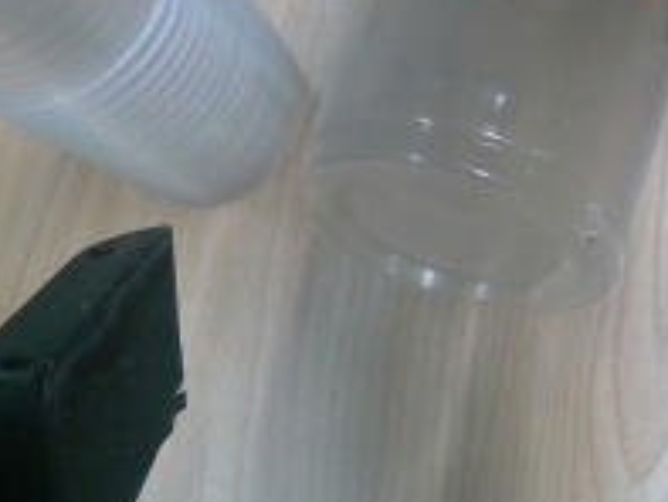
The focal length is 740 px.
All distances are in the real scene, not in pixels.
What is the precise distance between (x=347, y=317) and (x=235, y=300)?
0.04 meters

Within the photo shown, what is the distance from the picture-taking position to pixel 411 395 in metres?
0.22

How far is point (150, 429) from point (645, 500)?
0.16 metres

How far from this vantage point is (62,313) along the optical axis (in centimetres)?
7.8

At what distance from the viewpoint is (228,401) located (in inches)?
9.49

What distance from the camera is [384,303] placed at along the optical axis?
0.760 ft

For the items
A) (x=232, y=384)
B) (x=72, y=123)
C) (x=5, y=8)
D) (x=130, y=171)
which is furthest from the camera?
(x=232, y=384)

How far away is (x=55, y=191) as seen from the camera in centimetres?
27.7

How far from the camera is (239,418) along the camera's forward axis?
9.41 inches

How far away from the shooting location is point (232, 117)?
21.6cm

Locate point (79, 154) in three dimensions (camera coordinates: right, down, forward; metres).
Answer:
(-0.069, -0.026, 0.203)

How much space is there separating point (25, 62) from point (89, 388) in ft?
0.35

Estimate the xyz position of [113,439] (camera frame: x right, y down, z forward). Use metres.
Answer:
(-0.024, 0.020, 0.080)

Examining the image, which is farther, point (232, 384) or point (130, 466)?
point (232, 384)

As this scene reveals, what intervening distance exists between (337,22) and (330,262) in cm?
8.5

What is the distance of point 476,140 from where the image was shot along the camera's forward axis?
0.09m

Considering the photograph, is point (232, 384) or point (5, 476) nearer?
point (5, 476)

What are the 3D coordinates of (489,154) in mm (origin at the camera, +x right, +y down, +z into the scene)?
(20, -12, 92)

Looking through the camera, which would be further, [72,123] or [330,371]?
[330,371]

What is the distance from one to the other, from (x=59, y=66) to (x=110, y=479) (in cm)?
11.1

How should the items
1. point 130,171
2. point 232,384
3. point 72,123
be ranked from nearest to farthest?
point 72,123 < point 130,171 < point 232,384

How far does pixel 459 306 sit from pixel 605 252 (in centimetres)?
12.4

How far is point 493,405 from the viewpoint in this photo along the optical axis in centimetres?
21.6
